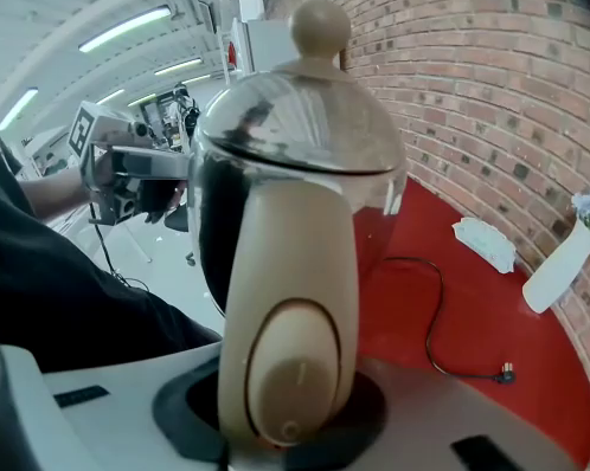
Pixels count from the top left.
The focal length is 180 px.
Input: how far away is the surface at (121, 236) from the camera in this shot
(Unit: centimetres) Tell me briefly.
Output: I'd estimate 169.4 cm.
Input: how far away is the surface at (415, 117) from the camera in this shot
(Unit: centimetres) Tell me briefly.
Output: I'd estimate 62.9 cm.
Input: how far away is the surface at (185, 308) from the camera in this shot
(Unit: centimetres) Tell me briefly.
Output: I'd estimate 103.2 cm.
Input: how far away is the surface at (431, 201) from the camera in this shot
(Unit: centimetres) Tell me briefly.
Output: I'd estimate 60.4 cm.
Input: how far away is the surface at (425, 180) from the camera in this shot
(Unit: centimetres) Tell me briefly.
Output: I'd estimate 68.3 cm.
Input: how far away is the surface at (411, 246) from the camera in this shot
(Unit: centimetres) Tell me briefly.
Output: I'd estimate 42.6 cm.
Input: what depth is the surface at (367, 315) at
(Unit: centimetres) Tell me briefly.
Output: The surface at (367, 315) sits about 29.2 cm away.
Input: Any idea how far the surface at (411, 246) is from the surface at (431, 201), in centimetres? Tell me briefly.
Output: Estimated: 32.3 cm.
